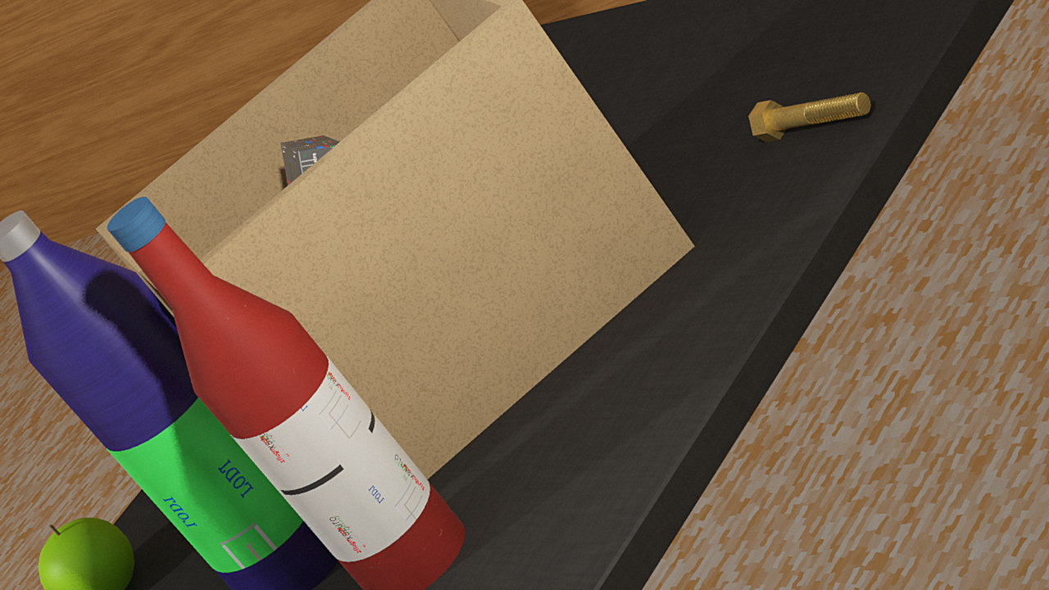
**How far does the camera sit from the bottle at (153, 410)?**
1.48 metres

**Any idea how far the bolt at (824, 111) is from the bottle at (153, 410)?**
0.50 metres

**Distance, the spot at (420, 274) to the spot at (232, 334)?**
0.18 metres

